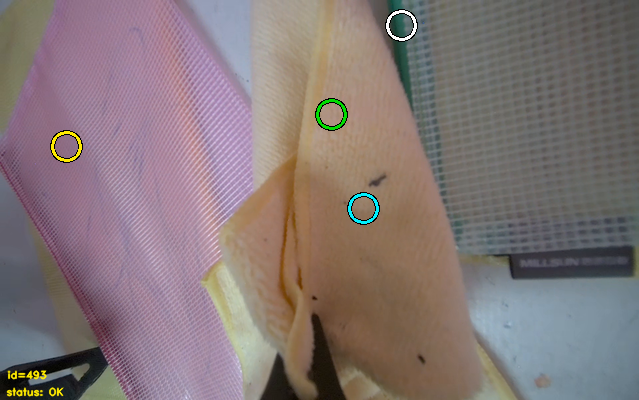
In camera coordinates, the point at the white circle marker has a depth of 9.4 centimetres.
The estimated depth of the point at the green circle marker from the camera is 8.3 centimetres.
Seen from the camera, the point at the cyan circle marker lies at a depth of 8.3 centimetres.
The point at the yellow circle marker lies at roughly 18.8 centimetres from the camera.
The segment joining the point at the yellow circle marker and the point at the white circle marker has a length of 26.3 centimetres.
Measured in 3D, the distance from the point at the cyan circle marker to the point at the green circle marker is 3.4 centimetres.
